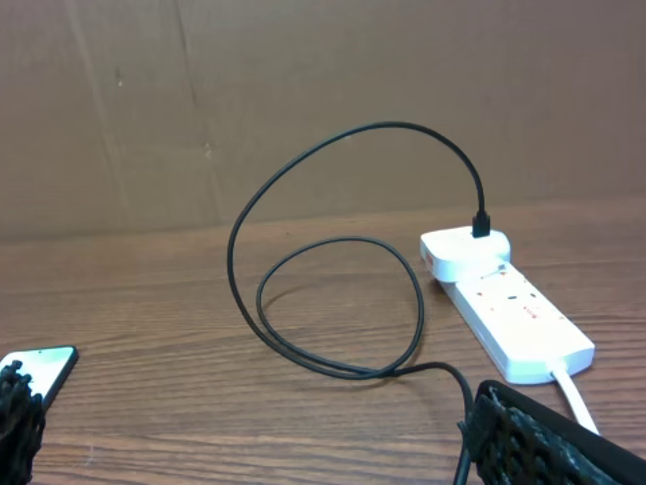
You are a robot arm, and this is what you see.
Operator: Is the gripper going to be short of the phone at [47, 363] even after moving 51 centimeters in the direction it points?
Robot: No.
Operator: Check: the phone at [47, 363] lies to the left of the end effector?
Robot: Yes.
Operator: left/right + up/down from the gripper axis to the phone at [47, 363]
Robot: Left by 19.8 centimeters, down by 19.8 centimeters.
